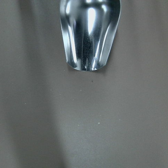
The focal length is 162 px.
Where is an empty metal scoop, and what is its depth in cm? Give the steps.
Pixel: (89, 31)
Endpoints: (62, 35), (115, 35)
Apparent size = 115 - 62 = 53 px
Real size ≈ 9.2 cm
Distance from the camera = focal length × real size / apparent size = 162 × 9.2 / 53 = 28.1 cm
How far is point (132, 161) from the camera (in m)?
0.308
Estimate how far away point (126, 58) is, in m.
0.298
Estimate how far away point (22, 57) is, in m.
0.298
